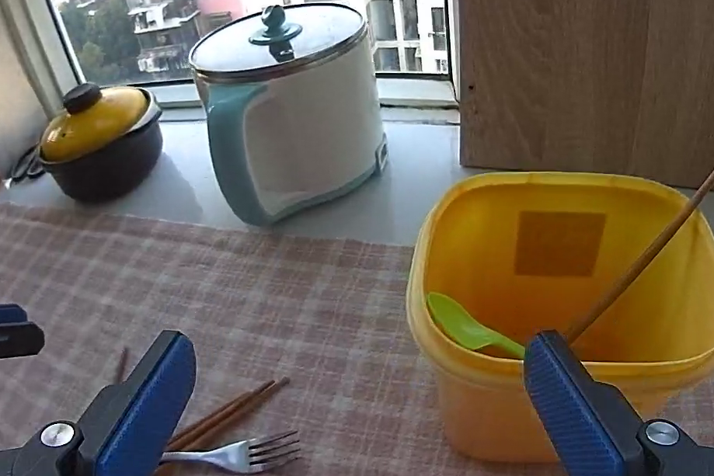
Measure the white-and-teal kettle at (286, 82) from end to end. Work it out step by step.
Physical span ≈ 18.5 cm
Edge pixels: (270, 6), (314, 204)
Span in the image = √((314 − 270)² + (204 − 6)²) = 203 px
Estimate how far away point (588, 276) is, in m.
0.263
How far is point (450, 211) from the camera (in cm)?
23.3
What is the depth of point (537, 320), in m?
0.292
